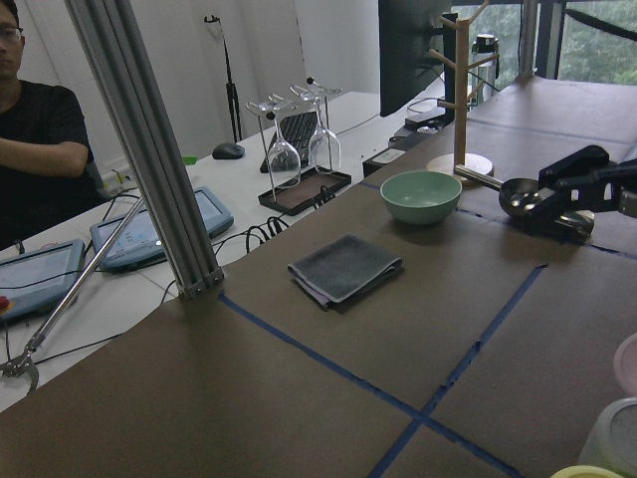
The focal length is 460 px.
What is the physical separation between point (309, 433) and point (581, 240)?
0.497m

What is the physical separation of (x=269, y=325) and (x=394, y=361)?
179 mm

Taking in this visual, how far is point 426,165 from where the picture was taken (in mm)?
950

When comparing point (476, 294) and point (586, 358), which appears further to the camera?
point (476, 294)

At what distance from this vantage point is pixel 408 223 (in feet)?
2.601

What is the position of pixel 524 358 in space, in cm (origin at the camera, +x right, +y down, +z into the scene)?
(23.2, 13.3, 52.5)

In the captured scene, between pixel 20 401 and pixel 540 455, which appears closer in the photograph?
pixel 540 455

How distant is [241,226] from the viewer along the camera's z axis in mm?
1065

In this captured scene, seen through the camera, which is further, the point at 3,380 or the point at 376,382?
the point at 3,380

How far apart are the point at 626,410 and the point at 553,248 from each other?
1.418ft

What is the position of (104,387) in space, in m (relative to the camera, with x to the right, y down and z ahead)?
(-0.267, 0.181, 0.574)

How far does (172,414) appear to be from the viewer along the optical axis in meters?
0.526

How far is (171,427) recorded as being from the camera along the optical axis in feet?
1.681

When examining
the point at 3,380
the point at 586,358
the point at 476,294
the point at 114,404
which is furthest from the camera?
the point at 3,380

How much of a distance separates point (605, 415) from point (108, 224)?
113.0cm

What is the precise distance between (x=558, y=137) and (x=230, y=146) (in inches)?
35.86

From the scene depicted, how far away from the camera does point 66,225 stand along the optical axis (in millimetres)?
1227

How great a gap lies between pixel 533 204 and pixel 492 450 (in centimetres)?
44.9

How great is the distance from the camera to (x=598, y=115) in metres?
1.080

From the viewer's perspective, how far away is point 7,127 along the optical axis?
1.350m

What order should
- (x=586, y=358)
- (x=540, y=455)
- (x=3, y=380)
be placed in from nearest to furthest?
1. (x=540, y=455)
2. (x=586, y=358)
3. (x=3, y=380)

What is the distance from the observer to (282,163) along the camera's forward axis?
3.613 feet

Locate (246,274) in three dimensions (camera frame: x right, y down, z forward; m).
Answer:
(-0.115, 0.052, 0.734)
